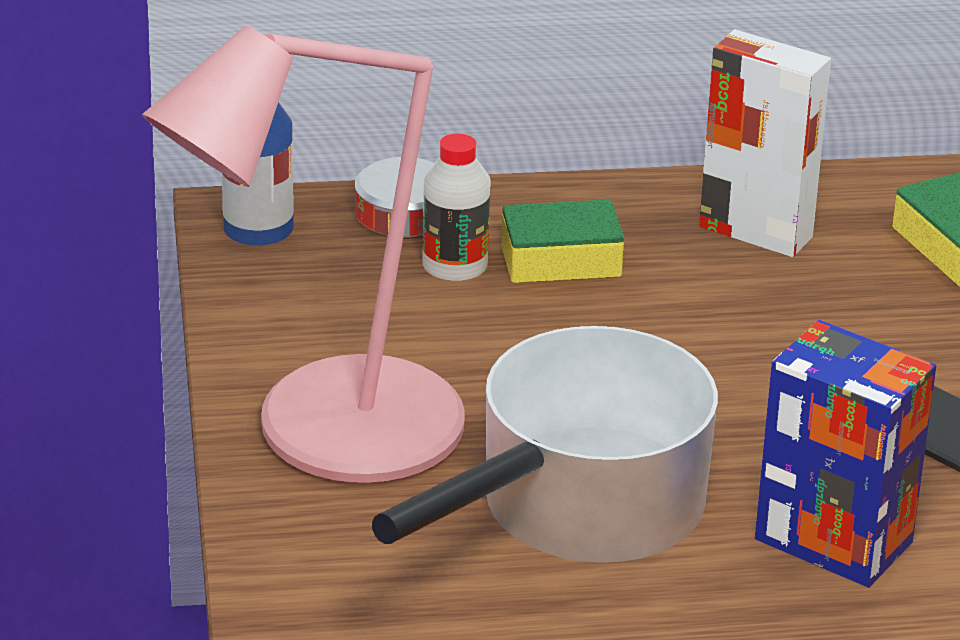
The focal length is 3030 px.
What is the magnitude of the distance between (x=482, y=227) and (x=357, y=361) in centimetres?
18.8

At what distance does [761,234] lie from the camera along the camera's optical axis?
8.405ft

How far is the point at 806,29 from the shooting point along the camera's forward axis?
2.937m

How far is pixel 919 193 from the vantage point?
2.572 metres

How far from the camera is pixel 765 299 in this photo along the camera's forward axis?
250.2 cm

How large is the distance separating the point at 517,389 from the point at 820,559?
26.4 centimetres

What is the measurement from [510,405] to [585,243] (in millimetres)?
256

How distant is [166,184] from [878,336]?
80.5 cm

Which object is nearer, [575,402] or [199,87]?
[199,87]

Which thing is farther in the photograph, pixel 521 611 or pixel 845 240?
pixel 845 240

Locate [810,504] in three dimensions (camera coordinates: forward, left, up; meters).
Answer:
(2.185, -0.238, -0.133)

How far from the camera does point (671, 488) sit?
7.177 feet

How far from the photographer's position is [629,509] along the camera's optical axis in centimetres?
218.0

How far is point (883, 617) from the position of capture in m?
2.162

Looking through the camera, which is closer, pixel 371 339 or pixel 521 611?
pixel 521 611

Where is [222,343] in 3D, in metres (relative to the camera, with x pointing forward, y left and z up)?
(2.428, 0.206, -0.019)

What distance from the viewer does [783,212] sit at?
99.96 inches
